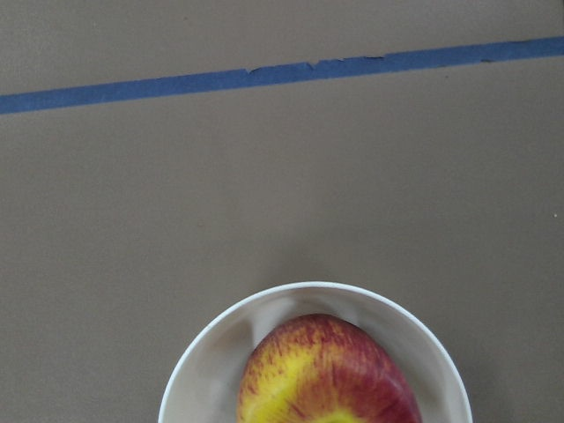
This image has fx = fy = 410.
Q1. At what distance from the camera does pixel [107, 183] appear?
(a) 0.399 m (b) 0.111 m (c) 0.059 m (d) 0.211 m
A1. d

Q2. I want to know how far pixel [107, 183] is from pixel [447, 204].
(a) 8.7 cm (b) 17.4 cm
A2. b

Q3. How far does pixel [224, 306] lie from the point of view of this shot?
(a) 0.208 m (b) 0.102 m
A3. a

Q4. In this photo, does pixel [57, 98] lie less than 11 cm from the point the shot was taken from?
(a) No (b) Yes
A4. a

